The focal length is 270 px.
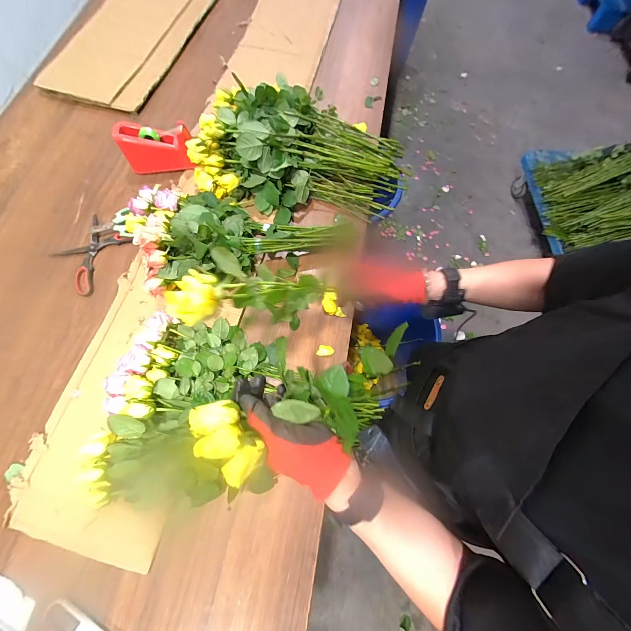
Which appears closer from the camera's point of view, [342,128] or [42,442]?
[42,442]

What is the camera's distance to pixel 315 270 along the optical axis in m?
0.737

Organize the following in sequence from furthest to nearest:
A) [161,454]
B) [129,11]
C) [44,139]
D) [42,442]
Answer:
[129,11] → [44,139] → [42,442] → [161,454]

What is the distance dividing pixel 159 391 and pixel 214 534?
287mm

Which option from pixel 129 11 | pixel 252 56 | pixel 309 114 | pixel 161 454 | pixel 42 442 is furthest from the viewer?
pixel 129 11

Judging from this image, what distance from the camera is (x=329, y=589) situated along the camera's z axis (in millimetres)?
1039

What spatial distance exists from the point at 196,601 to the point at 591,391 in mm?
674

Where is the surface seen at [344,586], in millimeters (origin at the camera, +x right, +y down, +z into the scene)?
(111, 1054, 1062)

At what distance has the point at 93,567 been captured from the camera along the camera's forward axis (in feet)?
1.639

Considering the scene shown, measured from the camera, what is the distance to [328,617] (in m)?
0.998

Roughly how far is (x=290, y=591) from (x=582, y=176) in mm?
2871

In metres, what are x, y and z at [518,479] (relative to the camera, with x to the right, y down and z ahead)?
(0.165, 0.133, 0.221)

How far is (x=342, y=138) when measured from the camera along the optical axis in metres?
0.808

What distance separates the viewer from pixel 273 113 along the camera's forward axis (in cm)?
73.9

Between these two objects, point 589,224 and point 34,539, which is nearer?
point 34,539

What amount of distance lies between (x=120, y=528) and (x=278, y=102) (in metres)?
1.053

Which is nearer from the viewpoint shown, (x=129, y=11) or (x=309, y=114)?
(x=309, y=114)

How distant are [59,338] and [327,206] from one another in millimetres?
759

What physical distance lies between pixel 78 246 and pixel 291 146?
2.071ft

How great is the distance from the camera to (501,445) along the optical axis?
0.247 m

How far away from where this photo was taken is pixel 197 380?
0.544 metres

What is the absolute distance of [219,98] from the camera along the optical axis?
2.437 ft

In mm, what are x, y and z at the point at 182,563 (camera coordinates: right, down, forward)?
(-244, 454, 501)
